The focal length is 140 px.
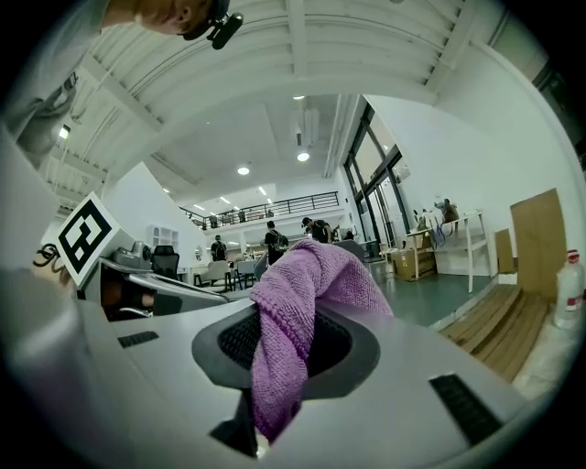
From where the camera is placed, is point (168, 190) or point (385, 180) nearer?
point (385, 180)

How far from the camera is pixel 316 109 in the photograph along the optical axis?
3543 millimetres

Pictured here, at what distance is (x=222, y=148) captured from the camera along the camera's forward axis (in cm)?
442.6

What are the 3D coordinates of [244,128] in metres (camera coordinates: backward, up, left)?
(-3.888, 3.434, 1.537)

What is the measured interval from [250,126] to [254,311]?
17.551 feet

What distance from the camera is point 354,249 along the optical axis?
1.506 metres

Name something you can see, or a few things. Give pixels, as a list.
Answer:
- cloth [298, 321]

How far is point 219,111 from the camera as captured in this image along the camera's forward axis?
3.078 metres

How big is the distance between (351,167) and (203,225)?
7.391m

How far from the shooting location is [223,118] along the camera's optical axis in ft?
10.979

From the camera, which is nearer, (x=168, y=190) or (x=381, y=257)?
(x=381, y=257)

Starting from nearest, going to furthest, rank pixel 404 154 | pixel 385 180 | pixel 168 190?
1. pixel 404 154
2. pixel 385 180
3. pixel 168 190

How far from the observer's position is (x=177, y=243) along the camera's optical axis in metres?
3.632

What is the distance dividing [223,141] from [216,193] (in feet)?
9.931

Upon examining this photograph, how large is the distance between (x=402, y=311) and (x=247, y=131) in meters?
5.754

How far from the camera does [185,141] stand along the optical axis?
363.1cm

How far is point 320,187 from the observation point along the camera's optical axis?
6373mm

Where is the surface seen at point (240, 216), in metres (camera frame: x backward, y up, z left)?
(-6.546, 0.704, 2.480)
